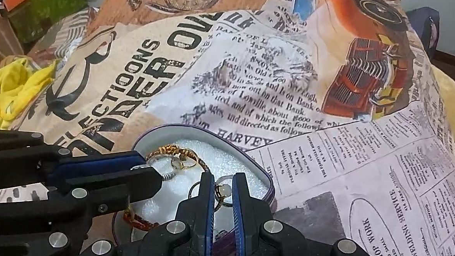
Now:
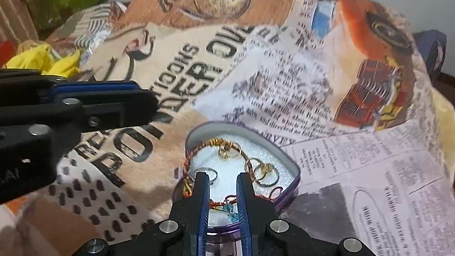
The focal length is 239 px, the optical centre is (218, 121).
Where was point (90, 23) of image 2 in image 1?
[70, 31]
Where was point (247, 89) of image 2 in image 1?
[210, 82]
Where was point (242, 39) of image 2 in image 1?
[208, 27]
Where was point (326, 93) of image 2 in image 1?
[309, 78]
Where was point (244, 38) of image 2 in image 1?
[210, 25]
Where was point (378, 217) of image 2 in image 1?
[383, 231]
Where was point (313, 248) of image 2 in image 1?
on the gripper
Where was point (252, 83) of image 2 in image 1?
[217, 75]
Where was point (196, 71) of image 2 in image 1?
[155, 68]
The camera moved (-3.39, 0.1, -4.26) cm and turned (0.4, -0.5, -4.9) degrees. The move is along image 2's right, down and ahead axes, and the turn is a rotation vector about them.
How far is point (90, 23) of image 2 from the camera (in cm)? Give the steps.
Same point in image 1: (70, 31)
Lens distortion: too large to triangulate
Depth by eye ≈ 86.8 cm
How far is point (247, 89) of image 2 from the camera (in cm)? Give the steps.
Same point in image 1: (210, 82)
Lens distortion: small
Corrected for the turn = (210, 82) rotated by (-0.4, 0.5, 4.9) degrees = (215, 83)
Shift in x = 215 - 247 = -32 px
Pixels from centre = 215 - 218 = -3 px
Depth = (focal length * move right - pixels from centre * move ahead) / shift = (239 * (-3.39) - (-3) * (-4.26)) / (-32) = (-810.21 - 12.78) / (-32) = -822.99 / (-32) = 25.7 cm
